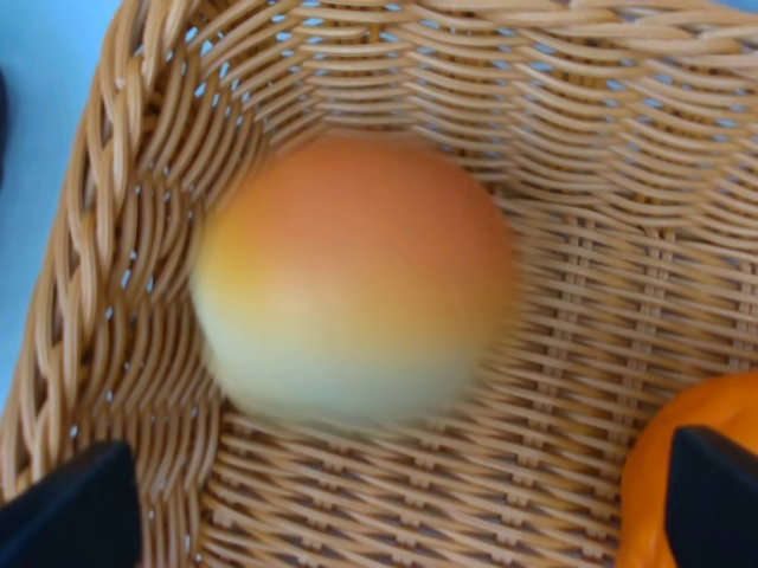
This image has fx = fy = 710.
Vertical direction from the tool axis to the red-yellow round fruit at 357,278 in wrist view: up
end effector approach offset of the red-yellow round fruit at 357,278 (metres): 0.039
